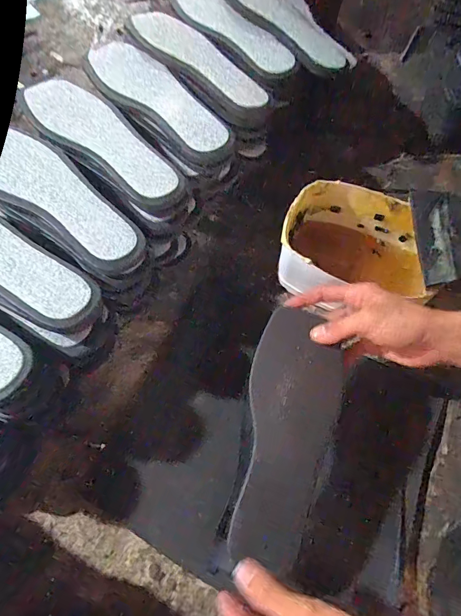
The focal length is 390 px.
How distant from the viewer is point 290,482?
1.528 feet

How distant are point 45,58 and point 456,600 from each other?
3.518ft

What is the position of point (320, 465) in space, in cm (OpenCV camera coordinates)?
(11.0, 19.1, 47.6)

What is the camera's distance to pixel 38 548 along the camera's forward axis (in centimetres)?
42.6

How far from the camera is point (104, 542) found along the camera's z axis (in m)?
0.436

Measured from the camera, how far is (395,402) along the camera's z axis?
0.496m

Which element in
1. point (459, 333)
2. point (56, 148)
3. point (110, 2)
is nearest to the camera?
point (459, 333)

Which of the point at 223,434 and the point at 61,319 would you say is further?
the point at 223,434

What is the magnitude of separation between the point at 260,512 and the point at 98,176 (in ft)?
1.396

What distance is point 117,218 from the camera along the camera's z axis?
42.3 cm

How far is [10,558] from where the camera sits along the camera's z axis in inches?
16.31

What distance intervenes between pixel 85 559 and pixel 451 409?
462 mm

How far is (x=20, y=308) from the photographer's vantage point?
0.380 meters

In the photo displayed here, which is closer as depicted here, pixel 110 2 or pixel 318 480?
pixel 318 480

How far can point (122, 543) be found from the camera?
0.435m

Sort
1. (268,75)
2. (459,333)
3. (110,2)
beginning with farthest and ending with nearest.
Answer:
1. (110,2)
2. (268,75)
3. (459,333)

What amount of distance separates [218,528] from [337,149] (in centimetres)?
58.1

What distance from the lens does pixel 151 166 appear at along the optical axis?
1.490 feet

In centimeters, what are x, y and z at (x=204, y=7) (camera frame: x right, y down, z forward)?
(-3.8, -44.6, 58.2)

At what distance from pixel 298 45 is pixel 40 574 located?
0.714 metres

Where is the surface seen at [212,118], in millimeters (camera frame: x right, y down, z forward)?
(-22, -235, 484)

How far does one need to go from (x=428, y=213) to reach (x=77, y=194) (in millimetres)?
394

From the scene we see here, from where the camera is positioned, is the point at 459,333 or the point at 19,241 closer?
the point at 459,333
